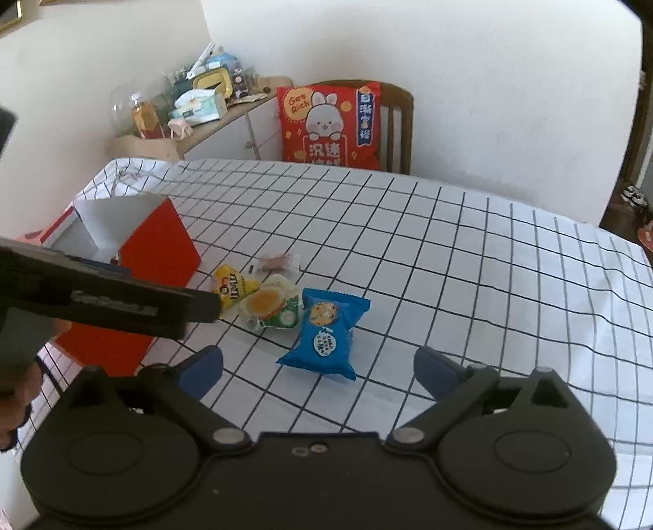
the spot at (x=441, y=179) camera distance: 102.9 centimeters.
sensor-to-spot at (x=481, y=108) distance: 77.2 centimeters.
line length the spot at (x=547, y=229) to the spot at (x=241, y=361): 42.2 centimeters.
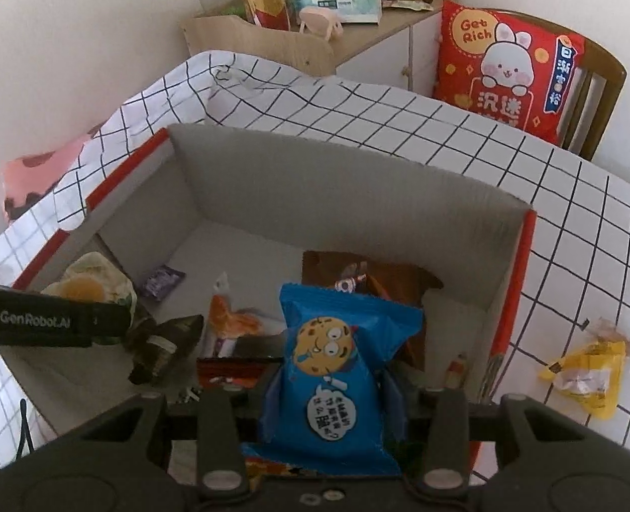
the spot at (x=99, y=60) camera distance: 50.4 centimeters.
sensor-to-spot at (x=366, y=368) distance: 12.4 centimeters.
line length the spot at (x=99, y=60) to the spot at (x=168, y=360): 57.5 centimeters.
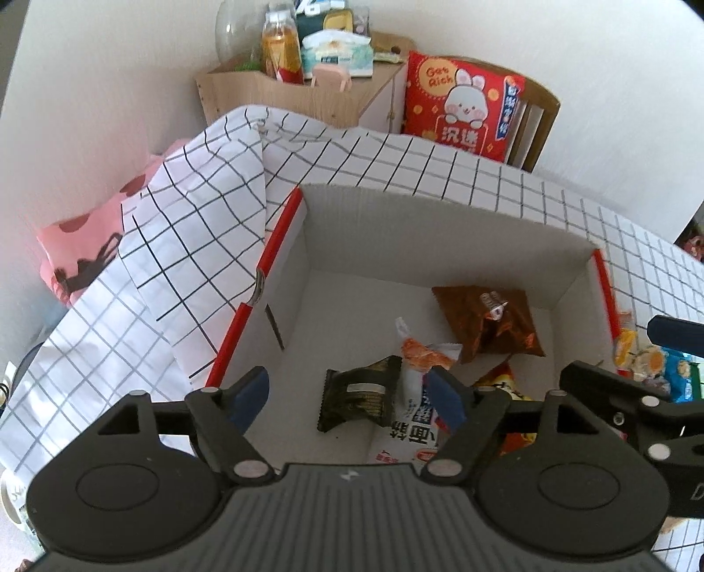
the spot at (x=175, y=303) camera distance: 31.7 centimeters.
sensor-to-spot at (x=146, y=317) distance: 30.4 centimeters.
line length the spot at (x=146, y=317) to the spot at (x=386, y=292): 25.5 centimeters.
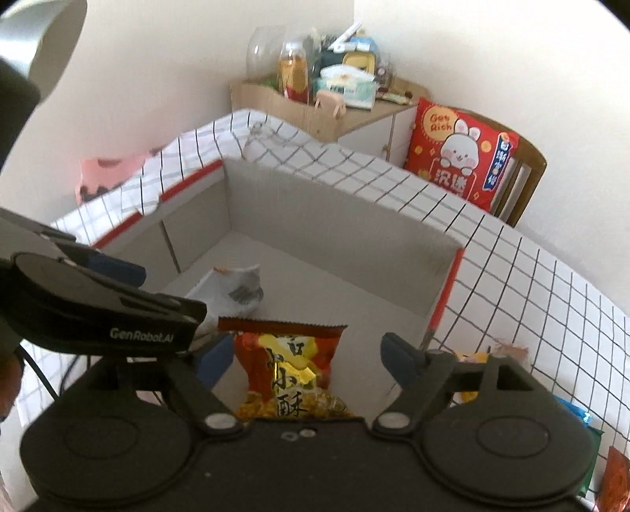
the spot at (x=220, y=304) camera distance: 25.9 centimeters.
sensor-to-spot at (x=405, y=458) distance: 4.5 centimeters.
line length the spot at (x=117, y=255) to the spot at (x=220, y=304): 11.3 centimeters.
